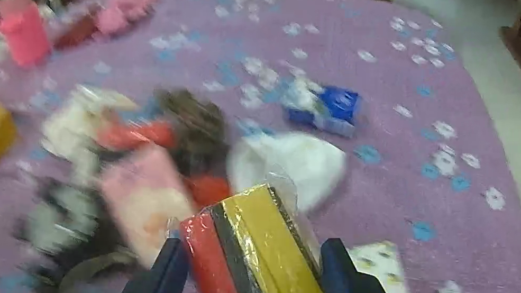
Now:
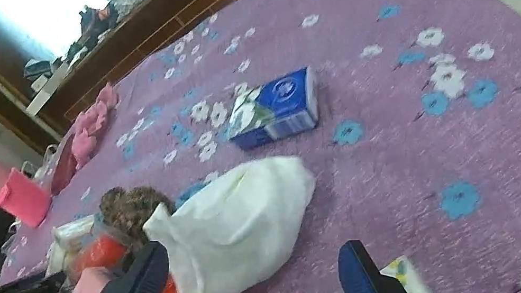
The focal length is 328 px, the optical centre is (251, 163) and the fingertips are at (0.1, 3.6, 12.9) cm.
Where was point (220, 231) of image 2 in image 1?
[284, 172]
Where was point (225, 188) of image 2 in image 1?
[292, 144]
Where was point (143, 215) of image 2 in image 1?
[208, 127]
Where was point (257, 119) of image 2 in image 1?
[315, 108]
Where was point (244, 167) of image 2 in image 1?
[308, 139]
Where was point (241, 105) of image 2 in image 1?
[304, 89]
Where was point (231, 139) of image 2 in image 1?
[282, 106]
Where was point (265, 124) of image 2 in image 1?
[318, 115]
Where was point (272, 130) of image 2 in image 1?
[321, 122]
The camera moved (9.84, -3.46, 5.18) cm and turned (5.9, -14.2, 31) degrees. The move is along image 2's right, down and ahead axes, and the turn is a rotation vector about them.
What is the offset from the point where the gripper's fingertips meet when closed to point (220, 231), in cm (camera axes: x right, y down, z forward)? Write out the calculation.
In image 1: (284, 172)
Lens distortion: small
Corrected for the turn = (284, 172) rotated by (-5.9, 14.2, -31) degrees = (376, 164)
Parallax in x = 376 - 220 = 156 px
Pixels from centre = 376 - 251 = 125 px
Depth = (focal length × move right - pixels from centre × move ahead) / parallax = (328 × 9.84 - 125 × 5.18) / 156 = (3227.52 - 647.5) / 156 = 2580.02 / 156 = 16.5 cm
Right of the camera = (x - centre x) × depth / focal length = (220 - 251) × 16.5 / 328 = -1.6 cm
Down from the camera = (y - centre y) × depth / focal length = (231 - 163) × 16.5 / 328 = 3.4 cm
Offset = (right, down, depth) - fingertips = (-1.6, 3.4, 16.5) - (0.1, 3.6, 12.9) = (-1.7, -0.2, 3.6) cm
Would the fingertips close on that exact spot? no
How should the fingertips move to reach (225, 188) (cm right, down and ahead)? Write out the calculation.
In image 1: (292, 144)
Lens distortion: small
Corrected for the turn = (292, 144) rotated by (-5.9, 14.2, -31) degrees = (367, 134)
Parallax in x = 367 - 225 = 142 px
Pixels from centre = 367 - 251 = 116 px
Depth = (focal length × move right - pixels from centre × move ahead) / parallax = (328 × 9.84 - 116 × 5.18) / 142 = (3227.52 - 600.88) / 142 = 2626.64 / 142 = 18.5 cm
Right of the camera = (x - centre x) × depth / focal length = (225 - 251) × 18.5 / 328 = -1.5 cm
Down from the camera = (y - centre y) × depth / focal length = (188 - 163) × 18.5 / 328 = 1.4 cm
Offset = (right, down, depth) - fingertips = (-1.5, 1.4, 18.5) - (0.1, 3.6, 12.9) = (-1.6, -2.2, 5.6) cm
Would the fingertips close on that exact spot? no
